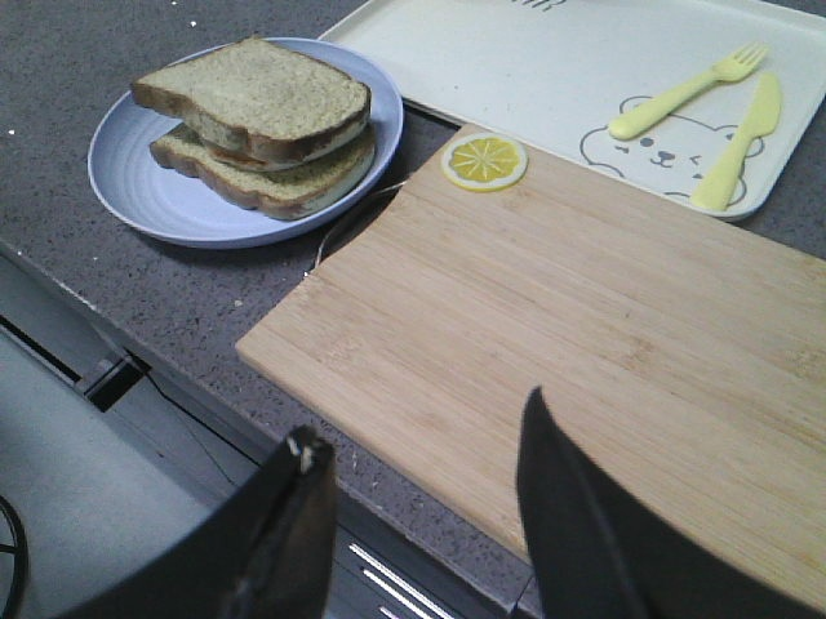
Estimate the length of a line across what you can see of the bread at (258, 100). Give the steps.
Real span: about 14.5 cm
Opposite edges: (167, 67), (355, 136)
Apparent span = sqrt((355 - 167)^2 + (136 - 67)^2) = 200 px
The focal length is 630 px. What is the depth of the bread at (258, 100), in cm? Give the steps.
Distance = focal length * real span / apparent span = 630 * 14.5 / 200 = 45.7 cm
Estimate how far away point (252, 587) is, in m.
0.068
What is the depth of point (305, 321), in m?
0.362
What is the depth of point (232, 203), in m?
0.439
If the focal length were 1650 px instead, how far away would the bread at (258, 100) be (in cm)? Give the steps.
Distance = focal length * real span / apparent span = 1650 * 14.5 / 200 = 119.6 cm
